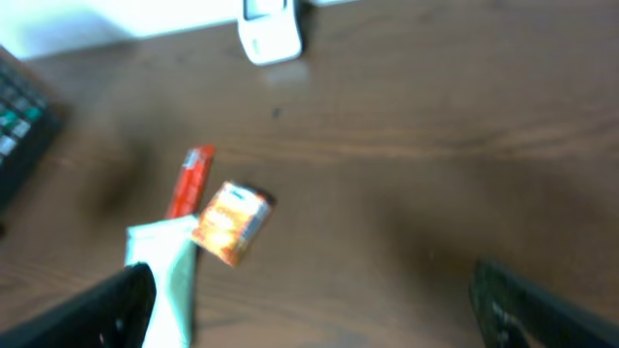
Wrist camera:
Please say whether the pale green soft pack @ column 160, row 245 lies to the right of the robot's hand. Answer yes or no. No
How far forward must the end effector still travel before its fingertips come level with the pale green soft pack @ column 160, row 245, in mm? That'd be 205 mm.
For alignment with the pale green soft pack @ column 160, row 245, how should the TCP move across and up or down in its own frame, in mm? It's 162 mm to the left and 143 mm down in the gripper's frame.
